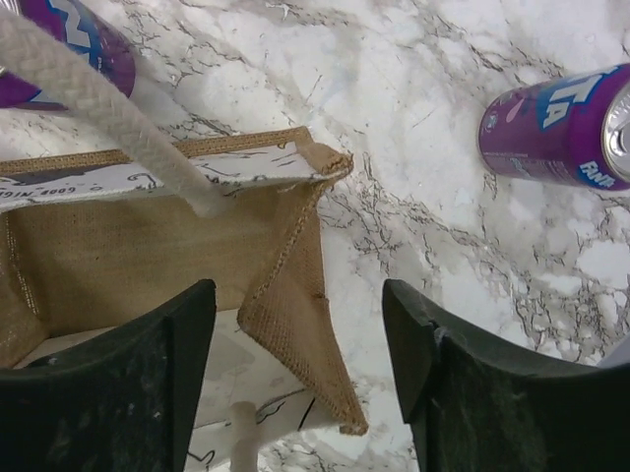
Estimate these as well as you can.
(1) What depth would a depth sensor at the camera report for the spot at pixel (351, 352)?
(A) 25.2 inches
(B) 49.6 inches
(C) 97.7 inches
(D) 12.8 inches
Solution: (D) 12.8 inches
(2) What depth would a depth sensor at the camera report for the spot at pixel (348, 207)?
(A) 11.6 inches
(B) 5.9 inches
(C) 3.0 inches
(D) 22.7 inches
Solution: (A) 11.6 inches
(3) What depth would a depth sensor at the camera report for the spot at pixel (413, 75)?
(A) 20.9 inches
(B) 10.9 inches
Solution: (B) 10.9 inches
